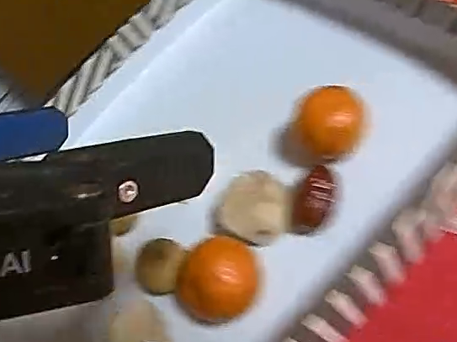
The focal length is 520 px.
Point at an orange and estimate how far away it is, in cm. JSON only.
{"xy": [219, 276], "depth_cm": 19.5}
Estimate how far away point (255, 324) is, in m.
0.214
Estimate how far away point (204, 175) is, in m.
0.145
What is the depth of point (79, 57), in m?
0.605
